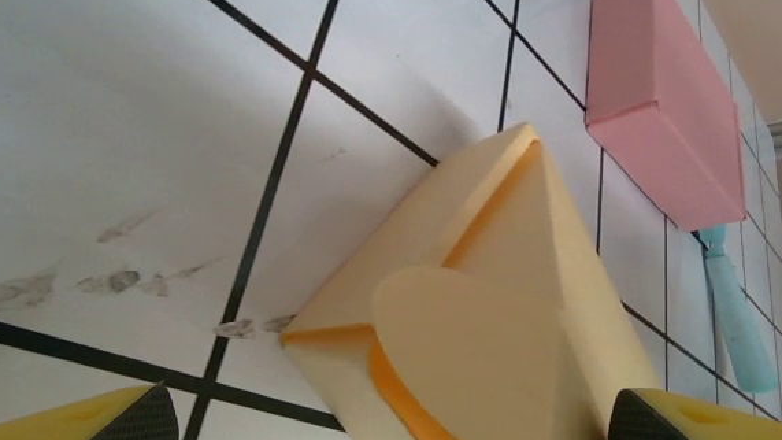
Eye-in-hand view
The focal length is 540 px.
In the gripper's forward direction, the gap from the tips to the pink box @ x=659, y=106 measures 21.6 centimetres.
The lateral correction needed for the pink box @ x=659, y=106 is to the right.
